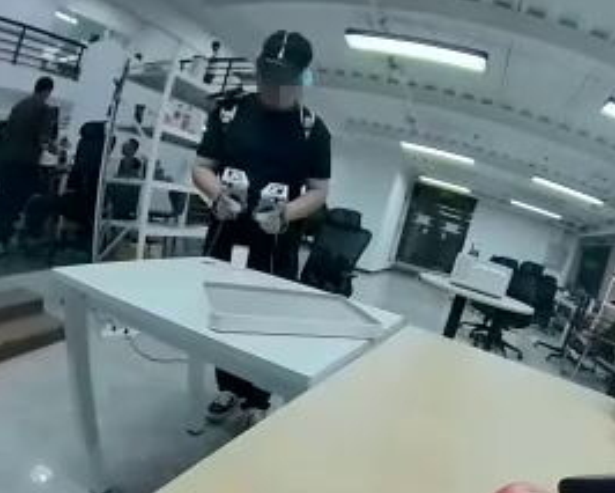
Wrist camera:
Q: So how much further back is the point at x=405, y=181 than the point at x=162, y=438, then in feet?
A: 14.5
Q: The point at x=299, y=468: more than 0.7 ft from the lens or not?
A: Yes.
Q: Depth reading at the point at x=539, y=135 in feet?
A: 12.3
